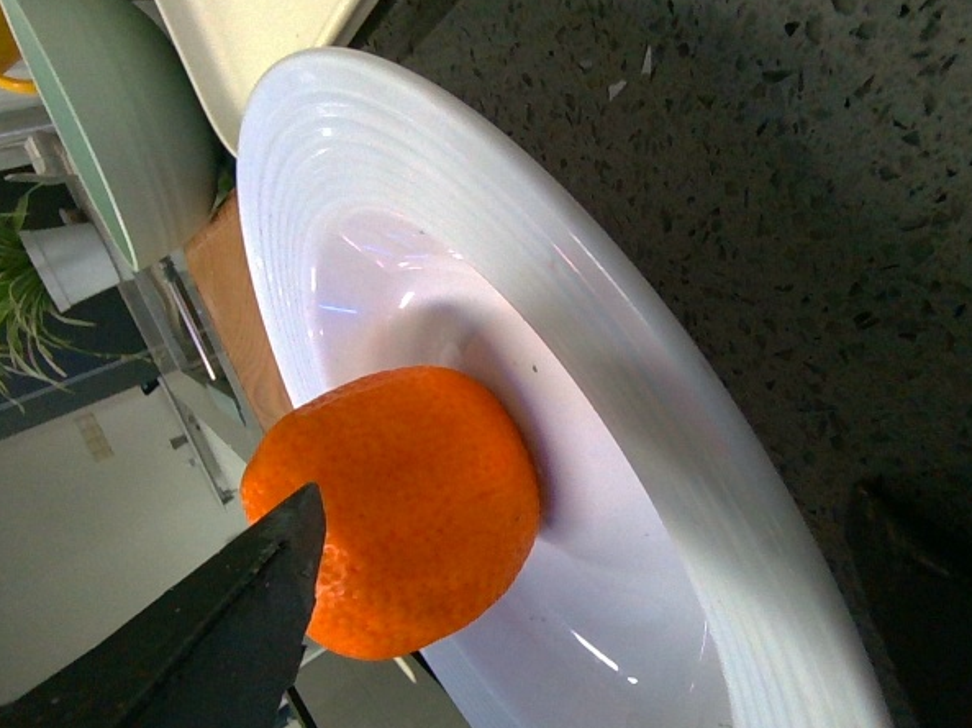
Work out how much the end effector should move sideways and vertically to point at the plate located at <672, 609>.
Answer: right: 25 mm, down: 49 mm
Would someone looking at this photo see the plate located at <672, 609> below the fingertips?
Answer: yes
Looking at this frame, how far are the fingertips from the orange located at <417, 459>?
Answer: around 53 mm
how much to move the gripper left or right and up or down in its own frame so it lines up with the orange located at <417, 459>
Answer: left: 31 mm, down: 23 mm
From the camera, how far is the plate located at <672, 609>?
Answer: around 141 mm
